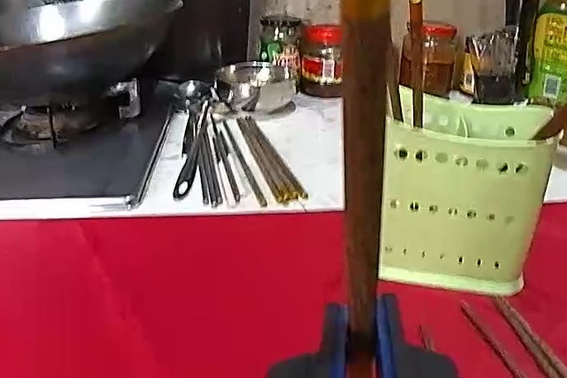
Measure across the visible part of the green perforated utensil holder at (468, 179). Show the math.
Physical size ≈ 15.3 cm
Opposite edges: (456, 289), (474, 105)
Size in the image = sqrt((474 - 456)^2 + (289 - 105)^2) = 185 px
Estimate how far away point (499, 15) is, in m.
0.880
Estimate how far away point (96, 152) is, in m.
0.553
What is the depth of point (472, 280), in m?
0.396
